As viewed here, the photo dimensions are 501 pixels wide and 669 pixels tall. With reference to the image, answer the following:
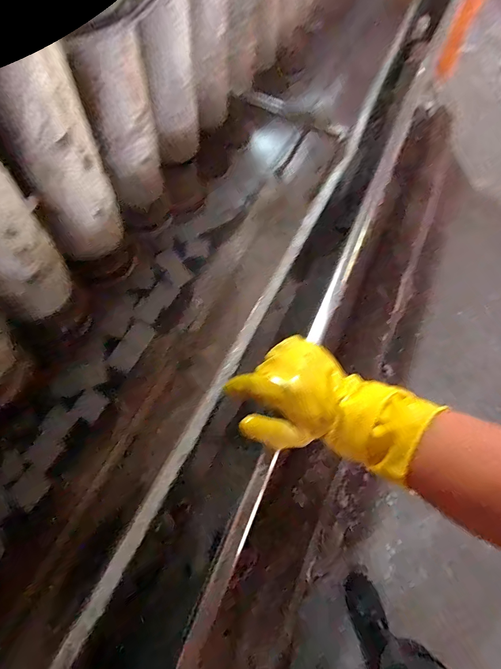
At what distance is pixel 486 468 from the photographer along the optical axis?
0.804ft

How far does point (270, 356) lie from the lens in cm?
39.7

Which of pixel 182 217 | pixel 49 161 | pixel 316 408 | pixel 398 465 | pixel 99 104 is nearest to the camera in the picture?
pixel 398 465

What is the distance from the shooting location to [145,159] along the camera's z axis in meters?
0.55

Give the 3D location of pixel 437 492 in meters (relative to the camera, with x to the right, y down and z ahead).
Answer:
(0.144, 0.121, 0.276)

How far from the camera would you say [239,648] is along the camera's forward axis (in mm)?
833

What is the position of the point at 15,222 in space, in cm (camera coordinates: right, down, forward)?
(-25.6, -12.1, 39.2)

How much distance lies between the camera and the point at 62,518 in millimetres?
525

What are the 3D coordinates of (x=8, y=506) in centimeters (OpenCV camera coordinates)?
(-32.9, 23.3, 48.9)

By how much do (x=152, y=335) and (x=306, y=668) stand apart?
0.88m

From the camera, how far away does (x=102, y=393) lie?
60.2 centimetres

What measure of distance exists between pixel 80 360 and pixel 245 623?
29.74 inches

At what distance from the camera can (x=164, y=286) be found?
2.241 ft

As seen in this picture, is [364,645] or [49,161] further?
[364,645]

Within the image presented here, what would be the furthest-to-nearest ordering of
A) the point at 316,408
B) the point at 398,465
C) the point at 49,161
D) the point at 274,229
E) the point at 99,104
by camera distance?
the point at 274,229, the point at 99,104, the point at 49,161, the point at 316,408, the point at 398,465

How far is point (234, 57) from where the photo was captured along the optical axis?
2.194 feet

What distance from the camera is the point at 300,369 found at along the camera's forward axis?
373 millimetres

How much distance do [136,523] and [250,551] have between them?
64.4 cm

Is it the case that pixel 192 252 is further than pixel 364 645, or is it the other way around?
pixel 364 645

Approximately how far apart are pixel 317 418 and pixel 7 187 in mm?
399

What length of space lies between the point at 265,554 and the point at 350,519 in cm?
27.8

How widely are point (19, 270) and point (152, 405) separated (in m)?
0.31

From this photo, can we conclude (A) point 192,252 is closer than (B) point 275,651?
Yes
